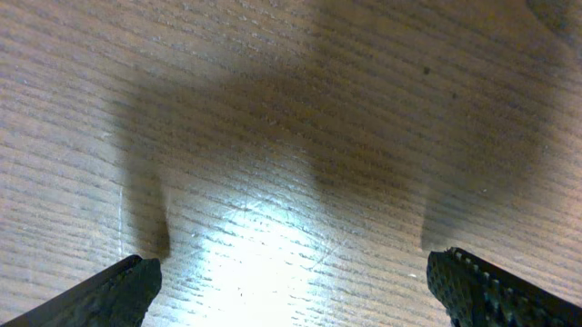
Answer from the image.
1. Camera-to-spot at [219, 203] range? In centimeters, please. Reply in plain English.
As far as I can tell, the spot at [219, 203] is 9.7 cm from the camera.
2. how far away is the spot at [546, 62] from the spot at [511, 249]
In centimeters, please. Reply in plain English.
Taking depth into account, the spot at [511, 249] and the spot at [546, 62] are 6.5 cm apart.
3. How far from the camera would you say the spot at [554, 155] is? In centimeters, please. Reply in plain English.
The distance from the camera to the spot at [554, 155] is 9.8 cm.
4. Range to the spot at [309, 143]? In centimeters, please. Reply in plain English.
Looking through the camera, the spot at [309, 143] is about 9.2 cm away.
